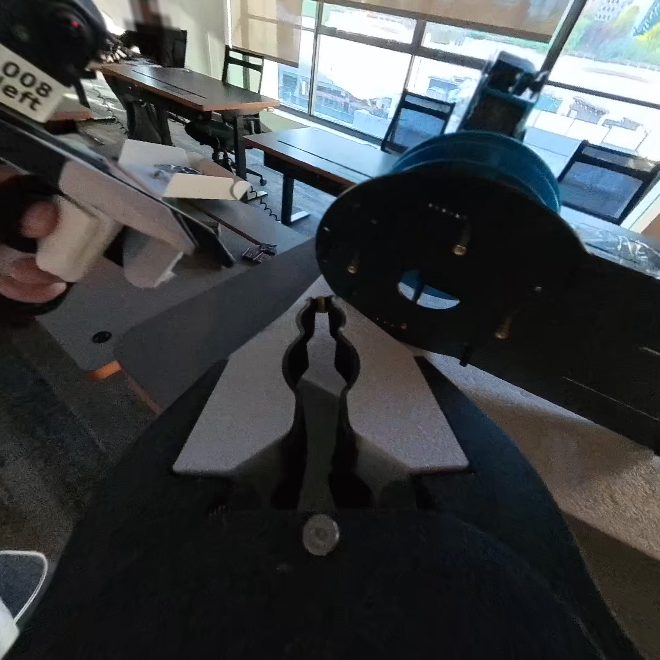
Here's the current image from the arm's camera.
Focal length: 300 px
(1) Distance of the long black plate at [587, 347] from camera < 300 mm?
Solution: yes
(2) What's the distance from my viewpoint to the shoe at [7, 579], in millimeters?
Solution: 312 mm
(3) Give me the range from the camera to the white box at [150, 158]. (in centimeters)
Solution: 112.2 cm
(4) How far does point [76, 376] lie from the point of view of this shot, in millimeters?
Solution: 1300 mm
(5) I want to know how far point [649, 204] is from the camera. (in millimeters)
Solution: 2352 mm
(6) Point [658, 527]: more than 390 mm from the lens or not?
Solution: no
